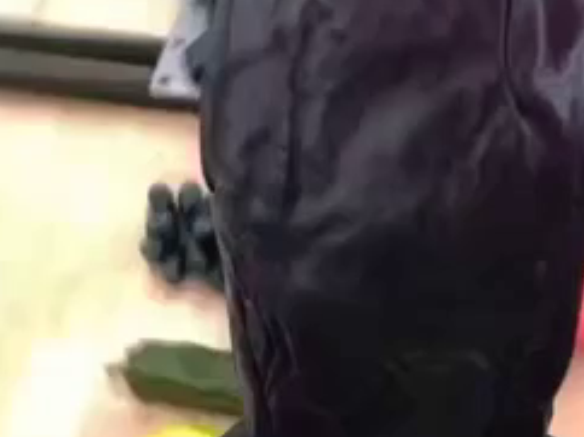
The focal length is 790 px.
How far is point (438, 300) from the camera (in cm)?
6.9
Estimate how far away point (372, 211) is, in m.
0.07
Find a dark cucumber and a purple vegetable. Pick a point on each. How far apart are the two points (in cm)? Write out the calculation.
Dark cucumber: pixel (182, 373), depth: about 47.7 cm
Purple vegetable: pixel (406, 107), depth: about 6.2 cm
Difference in the image plane: about 9.8 cm
Depth difference = 47.7 - 6.2 = 41.5 cm
Straight-line distance = sqrt(difference in the image plane^2 + depth difference^2) = sqrt(9.8^2 + 41.5^2) = 42.6 cm
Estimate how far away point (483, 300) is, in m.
0.07
